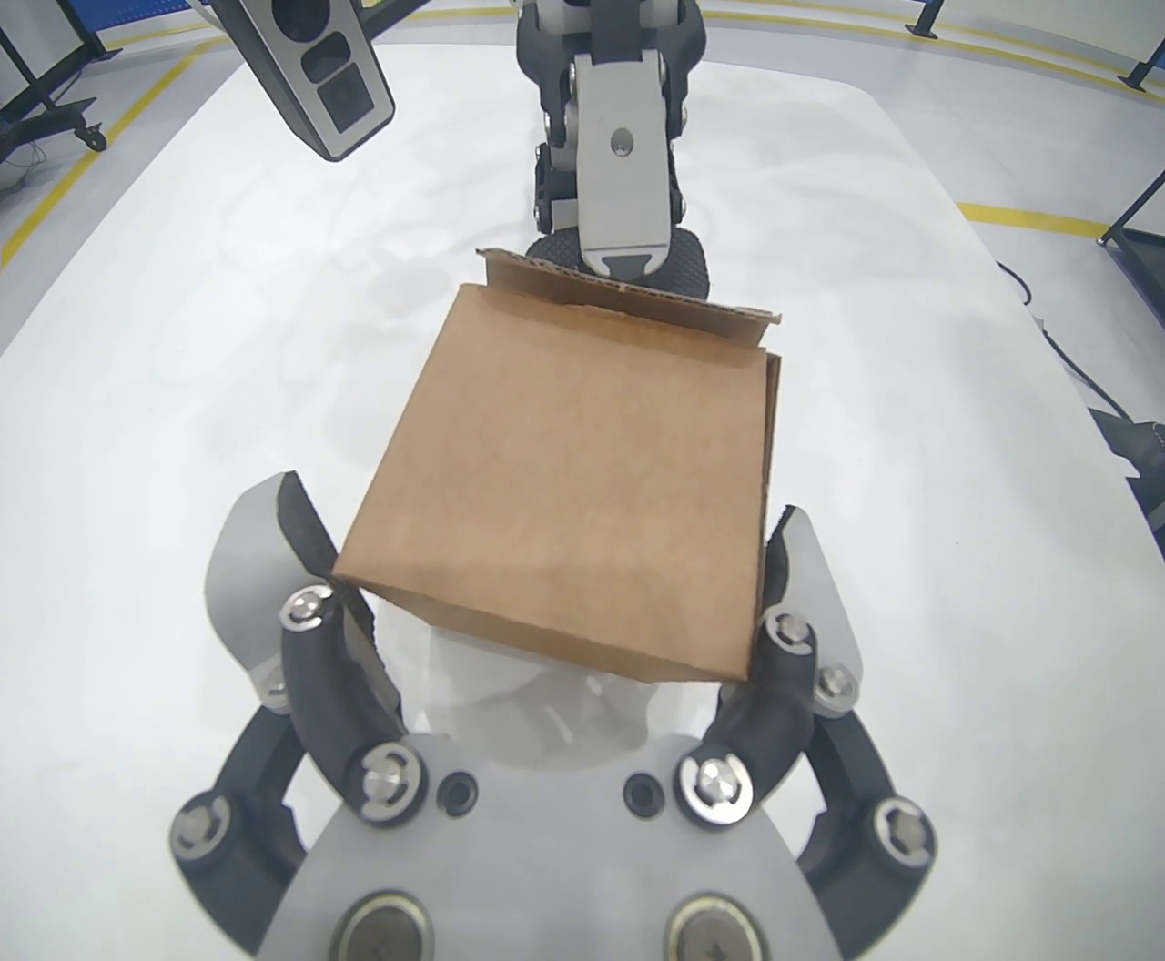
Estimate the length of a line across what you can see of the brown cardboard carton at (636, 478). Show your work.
Physical size ≈ 8.5 cm
Edges: (400, 418), (765, 511)
Size in the image = √((765 - 400)² + (511 - 418)²) = 377 px
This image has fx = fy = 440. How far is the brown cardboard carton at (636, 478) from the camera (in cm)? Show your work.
Depth = focal length · physical size / size in the image = 440 · 8.5 / 377 = 9.9 cm
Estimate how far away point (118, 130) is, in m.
1.586
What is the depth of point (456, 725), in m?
0.141
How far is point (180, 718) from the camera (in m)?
0.137
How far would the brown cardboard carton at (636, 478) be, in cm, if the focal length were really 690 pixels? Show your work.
Depth = focal length · physical size / size in the image = 690 · 8.5 / 377 = 15.6 cm
